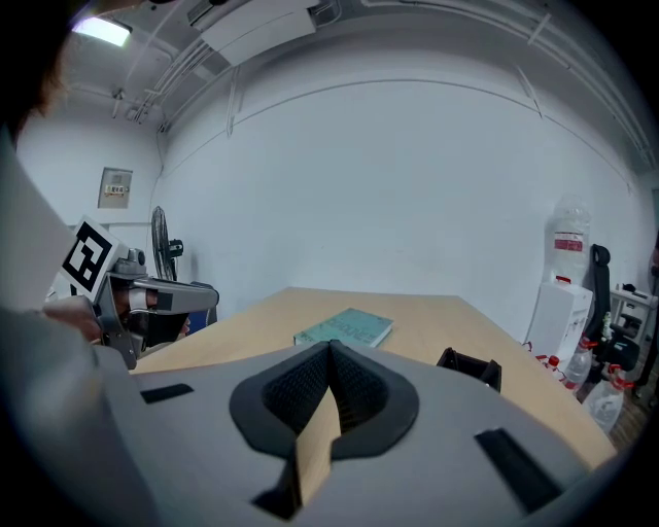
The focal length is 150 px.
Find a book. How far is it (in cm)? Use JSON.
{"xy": [346, 327], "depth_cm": 42.1}
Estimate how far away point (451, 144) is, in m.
0.592
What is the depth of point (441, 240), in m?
0.691
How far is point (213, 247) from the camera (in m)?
1.138
